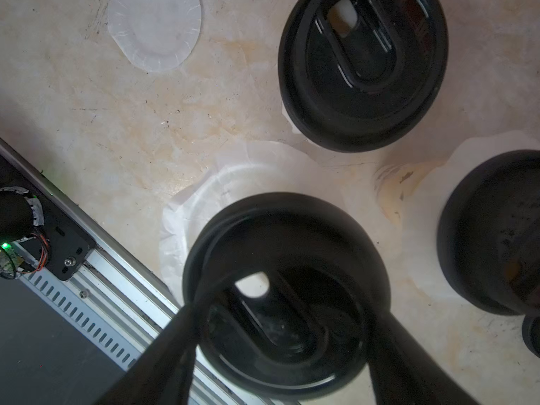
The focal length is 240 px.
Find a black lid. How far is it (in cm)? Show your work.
Position in the image: (360, 81)
Edge pixels: (278, 66), (445, 66)
Size in the image = 445 - 278 = 167 px
Actual size ~ 8.3 cm
Distance = focal length * actual size / size in the image = 240 * 8.3 / 167 = 11.9 cm
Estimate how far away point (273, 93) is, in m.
0.299
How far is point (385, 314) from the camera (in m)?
0.081
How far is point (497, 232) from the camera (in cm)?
11.8
